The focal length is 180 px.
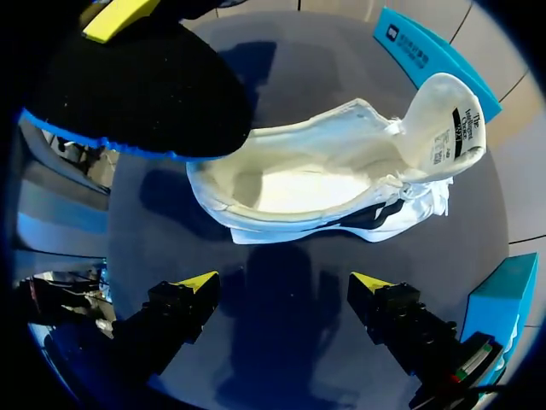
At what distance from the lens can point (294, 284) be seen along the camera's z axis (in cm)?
18.5

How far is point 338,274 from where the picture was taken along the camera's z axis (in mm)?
187

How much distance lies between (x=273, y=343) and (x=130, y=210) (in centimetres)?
27.4

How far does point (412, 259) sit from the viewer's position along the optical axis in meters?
0.190

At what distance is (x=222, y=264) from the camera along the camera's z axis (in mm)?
188

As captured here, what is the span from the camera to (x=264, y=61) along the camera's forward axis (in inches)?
10.37

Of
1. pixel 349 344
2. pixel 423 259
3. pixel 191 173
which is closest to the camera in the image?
pixel 191 173

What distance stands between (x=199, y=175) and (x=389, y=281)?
228 mm

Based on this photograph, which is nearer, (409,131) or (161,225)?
(409,131)

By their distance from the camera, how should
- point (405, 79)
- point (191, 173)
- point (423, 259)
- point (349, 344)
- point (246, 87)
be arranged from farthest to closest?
point (405, 79), point (246, 87), point (423, 259), point (349, 344), point (191, 173)

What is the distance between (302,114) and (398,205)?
179 millimetres

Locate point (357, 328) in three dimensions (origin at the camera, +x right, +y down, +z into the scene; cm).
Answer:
(8.8, 14.5, 17.3)

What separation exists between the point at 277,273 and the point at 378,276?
12.1 centimetres

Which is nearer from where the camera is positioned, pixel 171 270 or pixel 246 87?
pixel 171 270

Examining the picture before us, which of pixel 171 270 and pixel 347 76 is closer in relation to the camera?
pixel 171 270

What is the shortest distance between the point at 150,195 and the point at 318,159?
22.9cm

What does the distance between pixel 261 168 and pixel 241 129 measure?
8.8cm

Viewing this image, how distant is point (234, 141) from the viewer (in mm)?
79

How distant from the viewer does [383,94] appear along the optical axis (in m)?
0.250

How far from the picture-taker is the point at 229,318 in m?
0.175

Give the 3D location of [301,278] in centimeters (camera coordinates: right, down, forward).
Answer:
(1.8, 7.5, 18.6)

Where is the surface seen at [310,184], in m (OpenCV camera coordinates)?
(0.026, -0.026, 0.186)

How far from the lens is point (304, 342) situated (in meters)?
0.169
